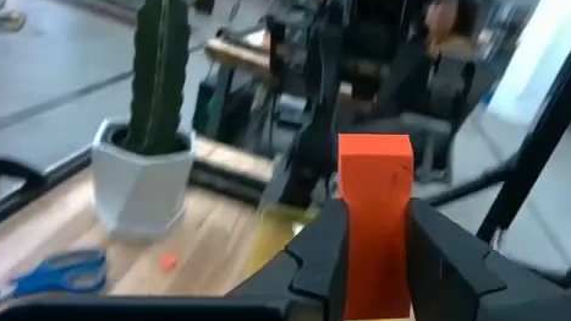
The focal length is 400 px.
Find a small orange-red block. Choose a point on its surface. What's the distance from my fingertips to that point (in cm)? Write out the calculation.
Where the fingertips would meet: at (380, 219), depth ≈ 11.0 cm
Small orange-red block: at (374, 189), depth ≈ 10.0 cm
Forward = object depth - fingertip depth = 10.0 - 11.0 = -1.0 cm
Right of the fingertips ≈ -0.2 cm
Down from the fingertips ≈ -0.9 cm
Straight-line distance = sqrt(forward^2 + right^2 + down^2) = sqrt((-1.0)^2 + (-0.2)^2 + (-0.9)^2) = 1.4 cm
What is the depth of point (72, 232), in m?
0.559
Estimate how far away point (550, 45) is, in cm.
497.9
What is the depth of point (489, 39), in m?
0.324
